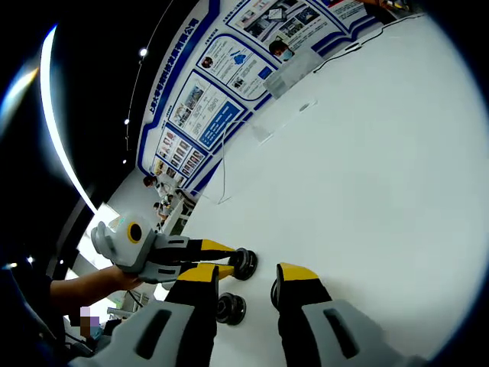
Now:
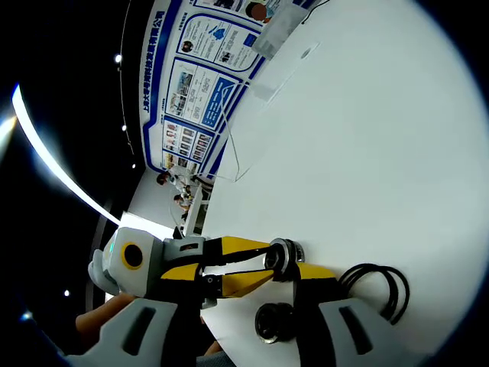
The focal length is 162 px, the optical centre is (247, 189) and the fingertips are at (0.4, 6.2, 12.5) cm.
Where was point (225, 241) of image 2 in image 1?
[204, 242]
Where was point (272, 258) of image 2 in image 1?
[234, 260]
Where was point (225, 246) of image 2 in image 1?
[203, 245]
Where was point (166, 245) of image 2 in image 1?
[158, 236]
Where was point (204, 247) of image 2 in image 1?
[188, 243]
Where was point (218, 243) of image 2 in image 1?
[199, 242]
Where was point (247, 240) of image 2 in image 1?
[220, 244]
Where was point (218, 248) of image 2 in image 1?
[199, 246]
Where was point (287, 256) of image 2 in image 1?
[244, 261]
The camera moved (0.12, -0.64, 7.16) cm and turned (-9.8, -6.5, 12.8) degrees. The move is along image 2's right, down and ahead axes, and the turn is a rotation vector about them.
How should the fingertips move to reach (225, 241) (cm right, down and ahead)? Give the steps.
Same point in image 1: (204, 242)
Lens distortion: too large to triangulate
Estimated depth: about 15.7 cm
Right of the camera: about -2.2 cm
Down from the camera: about 5.3 cm
From the fingertips = (right, down, depth) - fingertips = (-2.2, 5.3, 15.7) - (0.4, 6.2, 12.5) = (-2.6, -0.9, 3.2) cm
Between the fingers? no
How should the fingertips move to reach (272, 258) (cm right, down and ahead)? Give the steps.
Same point in image 1: (234, 260)
Lens distortion: too large to triangulate
Estimated depth: about 14.0 cm
Right of the camera: about 2.3 cm
Down from the camera: about 6.5 cm
From the fingertips = (right, down, depth) - fingertips = (2.3, 6.5, 14.0) - (0.4, 6.2, 12.5) = (1.9, 0.3, 1.5) cm
Between the fingers? maybe
